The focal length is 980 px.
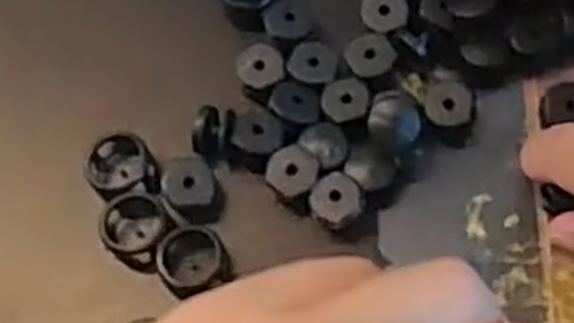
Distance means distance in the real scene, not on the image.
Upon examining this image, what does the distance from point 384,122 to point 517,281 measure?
0.052 metres

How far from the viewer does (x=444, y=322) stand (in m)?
0.188

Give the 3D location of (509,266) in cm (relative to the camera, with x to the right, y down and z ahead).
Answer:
(5.6, 2.7, 24.5)

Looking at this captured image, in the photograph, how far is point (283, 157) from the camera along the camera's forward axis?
252 mm

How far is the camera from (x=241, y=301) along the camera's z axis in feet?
0.649

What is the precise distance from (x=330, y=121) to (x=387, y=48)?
2.6 cm

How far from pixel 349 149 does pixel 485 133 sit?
0.040 meters

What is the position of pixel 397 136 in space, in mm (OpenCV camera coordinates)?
(28, -6, 245)

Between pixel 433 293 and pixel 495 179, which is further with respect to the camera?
pixel 495 179

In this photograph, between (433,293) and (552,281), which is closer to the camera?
(433,293)

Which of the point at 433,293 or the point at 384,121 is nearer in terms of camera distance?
the point at 433,293

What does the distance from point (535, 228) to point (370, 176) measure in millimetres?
44

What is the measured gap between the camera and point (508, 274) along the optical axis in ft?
0.802

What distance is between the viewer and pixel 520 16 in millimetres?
266

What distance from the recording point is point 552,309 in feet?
0.789

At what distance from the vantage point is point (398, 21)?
0.872 ft

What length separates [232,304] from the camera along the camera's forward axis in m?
0.198

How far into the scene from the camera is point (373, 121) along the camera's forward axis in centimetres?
24.6

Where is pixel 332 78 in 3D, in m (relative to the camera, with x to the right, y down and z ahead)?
(0.012, -0.022, 0.261)

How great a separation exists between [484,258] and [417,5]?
0.072 meters

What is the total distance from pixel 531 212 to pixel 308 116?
63 mm
